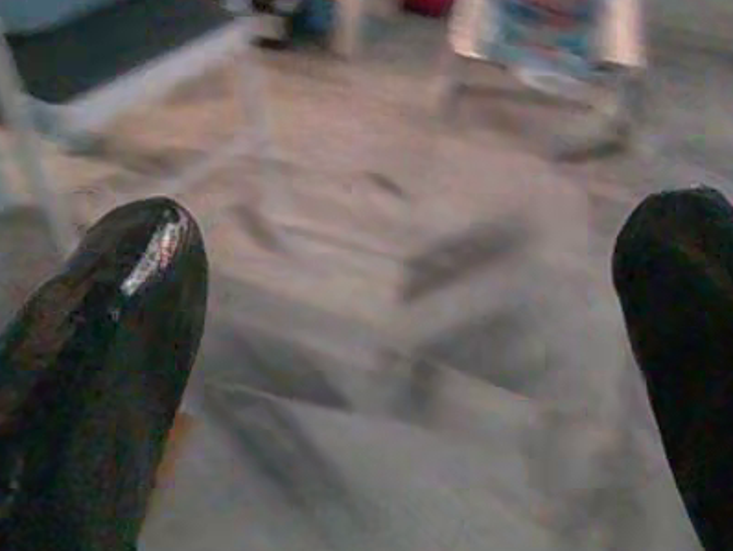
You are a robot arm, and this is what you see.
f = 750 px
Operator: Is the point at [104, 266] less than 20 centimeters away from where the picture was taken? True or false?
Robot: True
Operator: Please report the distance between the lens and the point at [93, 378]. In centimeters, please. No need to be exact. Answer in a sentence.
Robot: The point at [93, 378] lies at roughly 7 centimeters from the camera.
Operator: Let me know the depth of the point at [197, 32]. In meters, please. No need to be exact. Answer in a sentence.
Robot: Measured from the camera, the point at [197, 32] is 1.01 meters away.
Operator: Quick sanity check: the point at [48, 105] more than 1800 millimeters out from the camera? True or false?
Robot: False
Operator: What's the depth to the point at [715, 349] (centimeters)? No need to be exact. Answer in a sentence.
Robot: Seen from the camera, the point at [715, 349] lies at a depth of 8 centimeters.
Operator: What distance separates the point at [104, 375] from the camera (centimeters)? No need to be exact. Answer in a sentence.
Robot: The estimated depth of the point at [104, 375] from the camera is 7 centimeters.
